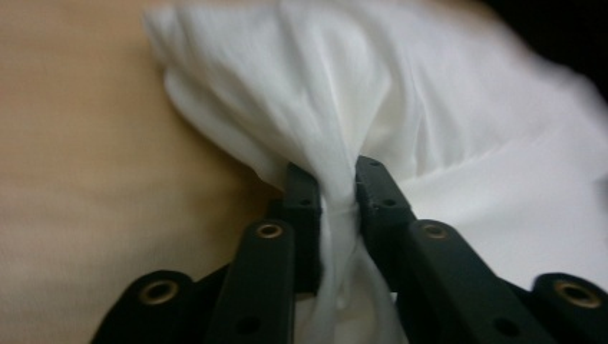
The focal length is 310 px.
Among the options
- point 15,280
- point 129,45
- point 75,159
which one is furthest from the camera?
point 129,45

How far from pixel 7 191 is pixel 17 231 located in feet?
0.051

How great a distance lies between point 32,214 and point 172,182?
0.145 feet

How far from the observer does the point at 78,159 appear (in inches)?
4.55

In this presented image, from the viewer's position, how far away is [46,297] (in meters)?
0.090

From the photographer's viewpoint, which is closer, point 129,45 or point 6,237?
point 6,237

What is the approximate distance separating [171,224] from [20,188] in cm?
4.9

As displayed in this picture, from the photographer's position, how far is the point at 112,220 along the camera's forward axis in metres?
0.108

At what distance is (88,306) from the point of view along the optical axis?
92 millimetres

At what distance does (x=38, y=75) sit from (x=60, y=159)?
45 mm

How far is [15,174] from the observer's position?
10.5 centimetres

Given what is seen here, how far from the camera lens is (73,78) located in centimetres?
13.5

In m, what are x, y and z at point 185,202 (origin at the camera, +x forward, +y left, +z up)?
(0.122, 0.047, -0.012)

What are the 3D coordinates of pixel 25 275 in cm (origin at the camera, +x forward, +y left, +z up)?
(9.1, 8.2, -3.0)

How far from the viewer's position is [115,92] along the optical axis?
13.9cm

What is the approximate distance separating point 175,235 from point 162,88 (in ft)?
0.249

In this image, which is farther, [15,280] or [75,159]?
[75,159]

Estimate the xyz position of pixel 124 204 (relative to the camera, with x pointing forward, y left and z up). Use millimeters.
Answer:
(113, 66, -12)

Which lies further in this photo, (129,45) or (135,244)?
(129,45)

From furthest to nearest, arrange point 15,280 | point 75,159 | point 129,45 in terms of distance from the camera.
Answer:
1. point 129,45
2. point 75,159
3. point 15,280

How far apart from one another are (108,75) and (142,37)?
0.035 m

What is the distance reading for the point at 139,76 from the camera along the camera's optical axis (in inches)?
5.87

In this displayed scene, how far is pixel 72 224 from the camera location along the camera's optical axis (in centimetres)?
10.3
